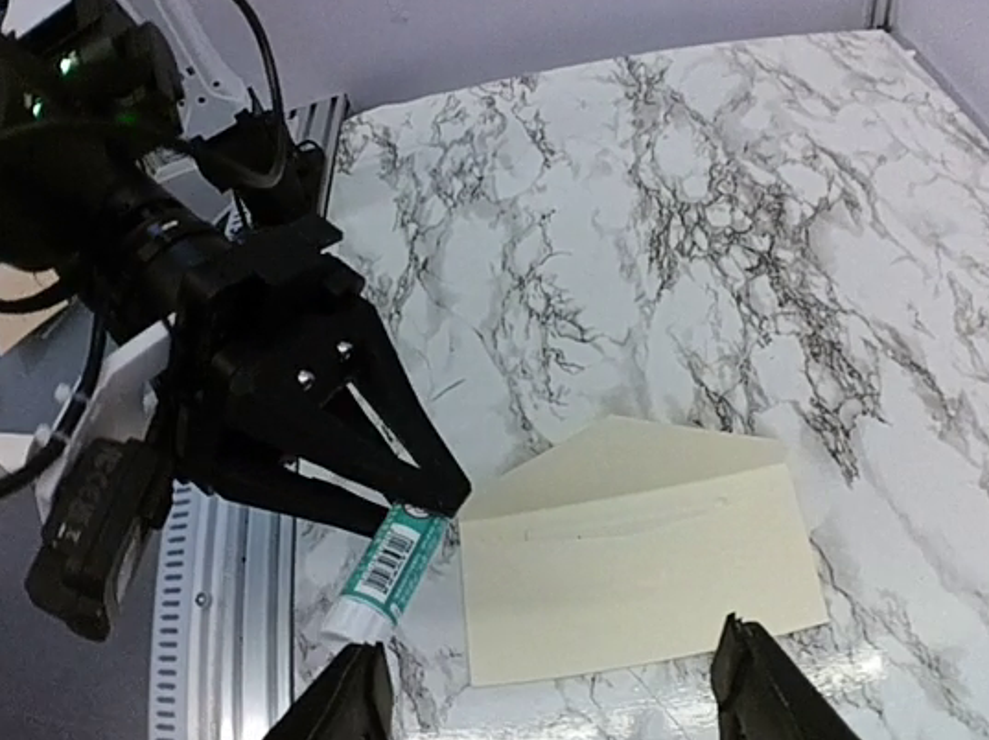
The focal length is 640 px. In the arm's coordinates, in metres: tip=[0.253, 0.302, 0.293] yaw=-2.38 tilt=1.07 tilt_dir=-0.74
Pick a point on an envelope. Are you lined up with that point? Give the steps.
Envelope: pixel (612, 551)
Spot straight below the gripper: (603, 721)
Offset right in the picture: about 0.011 m
Offset up in the picture: about 0.106 m
Picture right, in the arm's axes = (cos(yaw), sin(yaw)) = (cos(-2.38), sin(-2.38)) = (-0.724, -0.690)
Picture up, in the arm's axes = (-sin(yaw), cos(yaw)) = (0.690, -0.724)
Move = offset right * picture right + offset up * picture up = 0.011 * (-0.724, -0.690) + 0.106 * (0.690, -0.724) = (0.065, -0.084) m
Target = tip + move = (0.253, 0.302) + (0.065, -0.084) = (0.318, 0.218) m
Length of the move = sqrt(0.065^2 + (-0.084)^2) = 0.106 m
Lined up (within 0.02 m)? 0.106 >= 0.02, so no
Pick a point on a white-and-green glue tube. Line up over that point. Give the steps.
White-and-green glue tube: pixel (383, 582)
Spot straight below the gripper: (603, 721)
Offset right in the picture: about -0.055 m
Offset up in the picture: about 0.035 m
Picture right, in the arm's axes = (cos(yaw), sin(yaw)) = (cos(-2.38), sin(-2.38)) = (-0.724, -0.690)
Picture up, in the arm's axes = (-sin(yaw), cos(yaw)) = (0.690, -0.724)
Move = offset right * picture right + offset up * picture up = -0.055 * (-0.724, -0.690) + 0.035 * (0.690, -0.724) = (0.064, 0.013) m
Target = tip + move = (0.253, 0.302) + (0.064, 0.013) = (0.317, 0.315) m
Length of the move = sqrt(0.064^2 + 0.013^2) = 0.065 m
Lined up before moving (within 0.02 m)? 0.065 >= 0.02, so no
